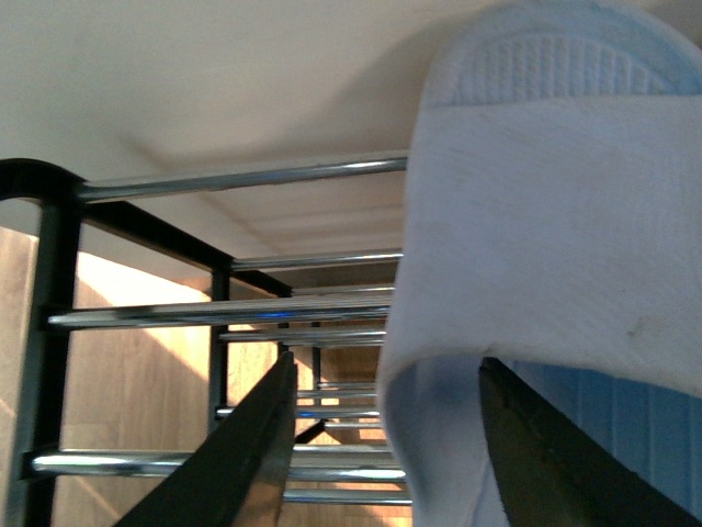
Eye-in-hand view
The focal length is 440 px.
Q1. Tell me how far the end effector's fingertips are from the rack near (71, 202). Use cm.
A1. 17.5 cm from the fingertips.

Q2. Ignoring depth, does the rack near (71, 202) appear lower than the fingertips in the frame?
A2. No.

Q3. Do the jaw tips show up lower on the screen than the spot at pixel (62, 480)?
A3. No.

